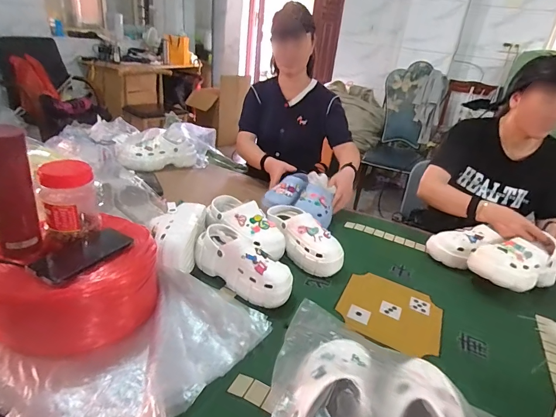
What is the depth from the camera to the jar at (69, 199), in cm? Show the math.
Opposite edges: (52, 161), (63, 246)
Actual size across the line of sight: about 15.8 cm
Apparent size = sqrt((63 - 52)^2 + (246 - 161)^2) = 86 px
Focal length: about 350 px
Distance = focal length * actual size / apparent size = 350 * 15.8 / 86 = 64.3 cm
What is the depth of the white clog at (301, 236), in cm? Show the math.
Opposite edges: (270, 207), (336, 273)
Actual size across the line of sight: about 24.0 cm
Apparent size = sqrt((336 - 270)^2 + (273 - 207)^2) = 93 px
Distance = focal length * actual size / apparent size = 350 * 24.0 / 93 = 90.3 cm
